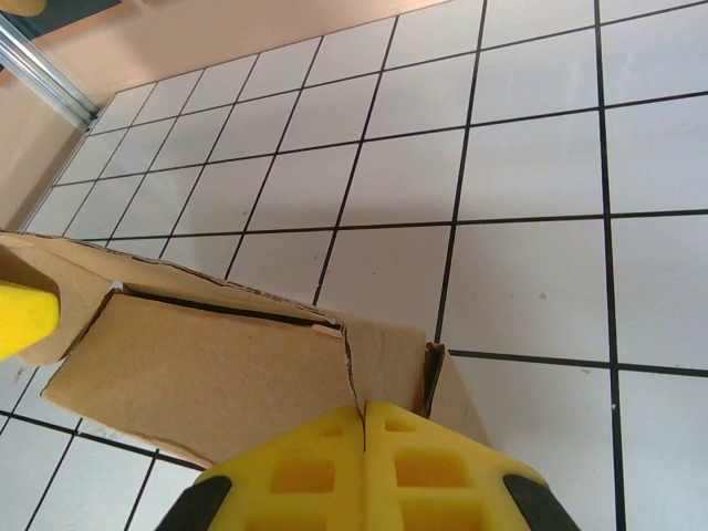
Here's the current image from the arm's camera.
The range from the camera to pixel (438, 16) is 0.468 m.
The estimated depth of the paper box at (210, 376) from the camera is 0.142 m.
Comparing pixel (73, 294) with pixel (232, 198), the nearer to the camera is pixel (73, 294).
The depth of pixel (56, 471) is 0.355 m.
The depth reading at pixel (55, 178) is 0.656 m.
